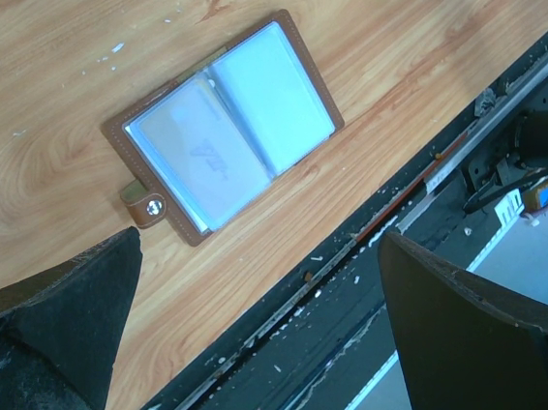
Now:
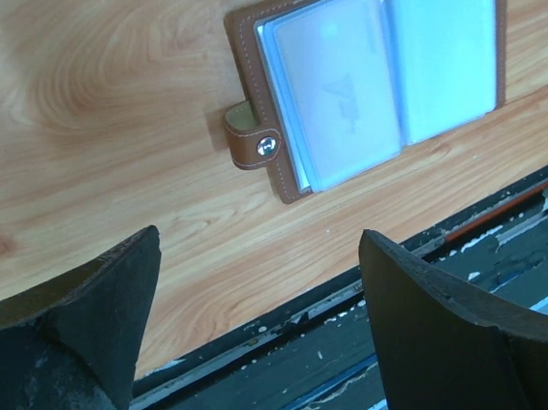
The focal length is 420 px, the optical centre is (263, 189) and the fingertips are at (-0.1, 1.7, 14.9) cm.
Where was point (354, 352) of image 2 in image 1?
[310, 359]
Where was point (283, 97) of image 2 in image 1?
[161, 169]
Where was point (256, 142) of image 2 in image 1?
[145, 207]
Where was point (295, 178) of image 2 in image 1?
[193, 225]
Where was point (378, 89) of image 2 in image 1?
[233, 143]
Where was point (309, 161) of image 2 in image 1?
[200, 209]
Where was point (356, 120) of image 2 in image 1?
[225, 169]
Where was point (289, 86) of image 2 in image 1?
[163, 160]
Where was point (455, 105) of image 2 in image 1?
[303, 137]
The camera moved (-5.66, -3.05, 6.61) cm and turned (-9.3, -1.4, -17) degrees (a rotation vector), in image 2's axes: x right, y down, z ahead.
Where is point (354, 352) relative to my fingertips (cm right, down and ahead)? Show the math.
Same point in image 1: (310, 359)
Lens distortion: small
With the camera's turn undone = (310, 359) rotated by (9.3, 1.4, 17) degrees = (278, 292)
Parallax in x = 278 - 354 = -76 px
Pixels from centre = 278 - 263 = 15 px
Depth = (focal length * move right - pixels from centre * move ahead) / parallax = (420 * (-5.66) - 15 * 6.61) / (-76) = (-2377.2 - 99.15) / (-76) = -2476.35 / (-76) = 32.6 cm
Right of the camera = (x - centre x) * depth / focal length = (354 - 263) * 32.6 / 420 = 7.1 cm
Down from the camera = (y - centre y) * depth / focal length = (352 - 189) * 32.6 / 420 = 12.7 cm
From the fingertips = (right, down, depth) - fingertips = (7.1, 12.7, 32.6) - (-0.1, 1.7, 14.9) = (7.2, 11.0, 17.7) cm
If I closed now, would that point be between the fingertips? no
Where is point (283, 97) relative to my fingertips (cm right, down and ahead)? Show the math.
Same point in image 1: (161, 169)
Lens distortion: small
With the camera's turn undone = (161, 169) rotated by (9.3, 1.4, 17) degrees = (190, 72)
Parallax in x = 190 - 283 = -93 px
Pixels from centre = 190 - 263 = -73 px
Depth = (focal length * move right - pixels from centre * move ahead) / parallax = (420 * (-5.66) - (-73) * 6.61) / (-93) = (-2377.2 - (-482.53)) / (-93) = -1894.67 / (-93) = 20.4 cm
Right of the camera = (x - centre x) * depth / focal length = (283 - 263) * 20.4 / 420 = 1.0 cm
Down from the camera = (y - centre y) * depth / focal length = (97 - 189) * 20.4 / 420 = -4.5 cm
From the fingertips = (right, down, depth) - fingertips = (1.0, -4.5, 20.4) - (-0.1, 1.7, 14.9) = (1.1, -6.2, 5.5) cm
If I closed now, would that point be between the fingertips? no
